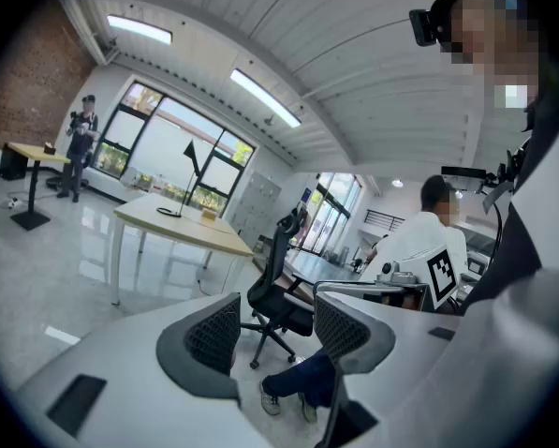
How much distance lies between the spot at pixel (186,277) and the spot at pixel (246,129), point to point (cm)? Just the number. 328.9
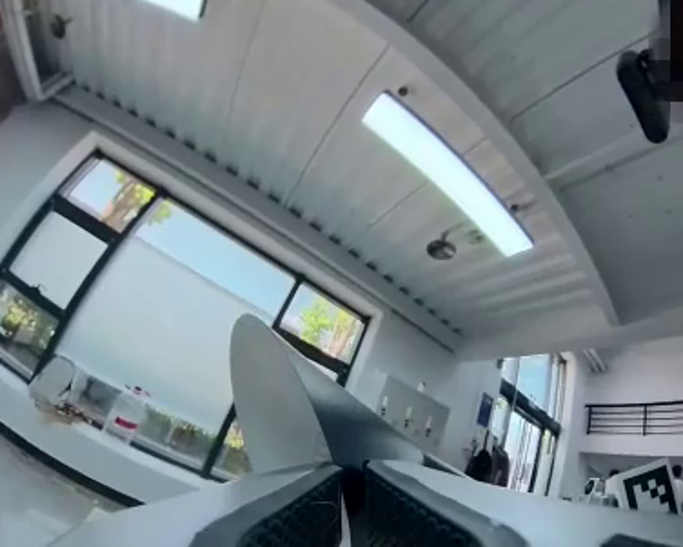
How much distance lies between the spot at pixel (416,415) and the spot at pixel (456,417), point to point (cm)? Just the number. 126.4
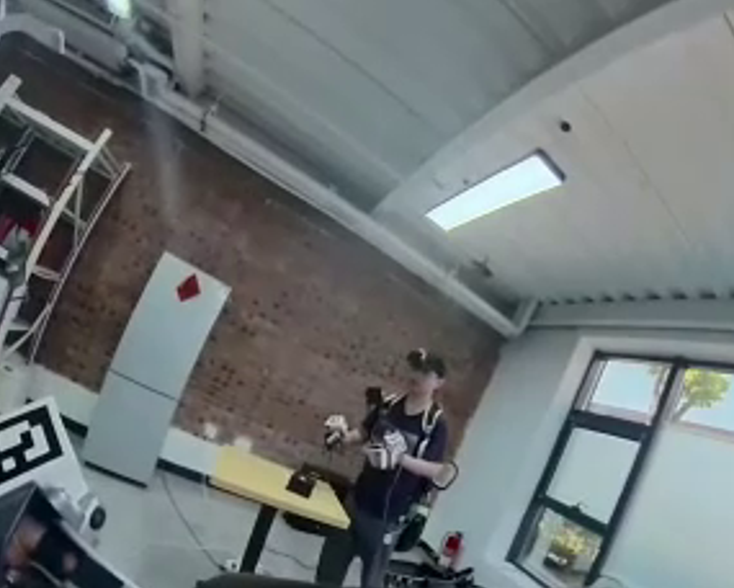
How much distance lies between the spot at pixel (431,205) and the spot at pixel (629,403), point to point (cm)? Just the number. 237.3
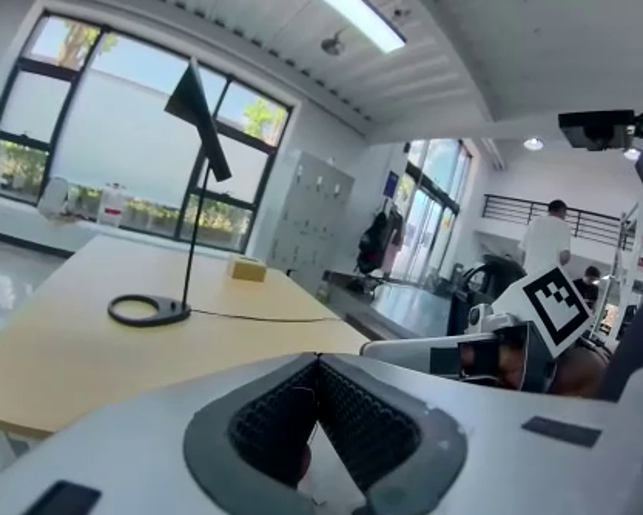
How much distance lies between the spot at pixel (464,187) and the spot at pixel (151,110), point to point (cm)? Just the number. 716.1
